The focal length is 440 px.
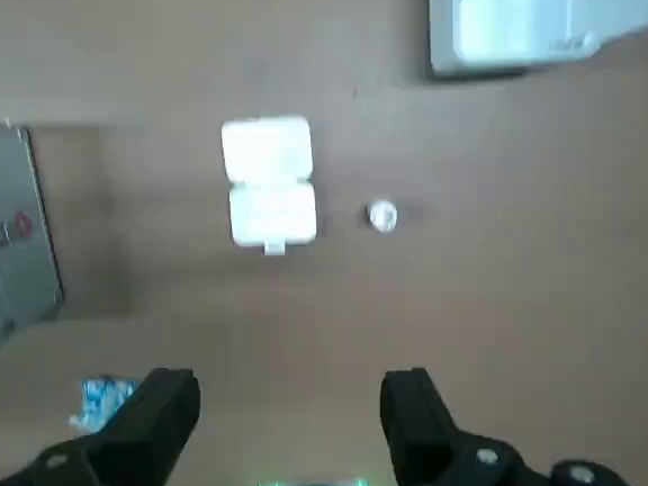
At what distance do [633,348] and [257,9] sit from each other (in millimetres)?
699

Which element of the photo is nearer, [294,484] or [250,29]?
[250,29]

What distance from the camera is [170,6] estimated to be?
1.703 feet

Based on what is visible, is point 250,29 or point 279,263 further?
point 279,263

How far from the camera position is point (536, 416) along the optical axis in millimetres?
662

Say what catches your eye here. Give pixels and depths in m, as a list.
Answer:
- white bin [540, 17]: 0.510 m
- small white medicine bottle [383, 217]: 0.544 m
- white medicine box [270, 196]: 0.563 m

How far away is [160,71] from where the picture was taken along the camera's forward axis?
537mm

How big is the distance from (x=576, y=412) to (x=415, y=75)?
55.1cm

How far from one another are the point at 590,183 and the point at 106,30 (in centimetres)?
64.8

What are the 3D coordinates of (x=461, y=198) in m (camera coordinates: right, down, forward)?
(0.183, -0.059, 0.581)

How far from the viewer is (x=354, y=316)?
24.42 inches

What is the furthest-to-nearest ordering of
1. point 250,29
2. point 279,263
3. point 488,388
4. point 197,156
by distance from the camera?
1. point 488,388
2. point 279,263
3. point 197,156
4. point 250,29

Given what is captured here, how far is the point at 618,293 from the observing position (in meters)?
0.615

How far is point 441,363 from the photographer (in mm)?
639

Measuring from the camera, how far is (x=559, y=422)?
0.665 m

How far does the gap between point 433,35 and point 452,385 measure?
1.577 feet

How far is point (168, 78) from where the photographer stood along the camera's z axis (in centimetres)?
53.9

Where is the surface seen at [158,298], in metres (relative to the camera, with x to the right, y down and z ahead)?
(-0.234, 0.079, 0.610)
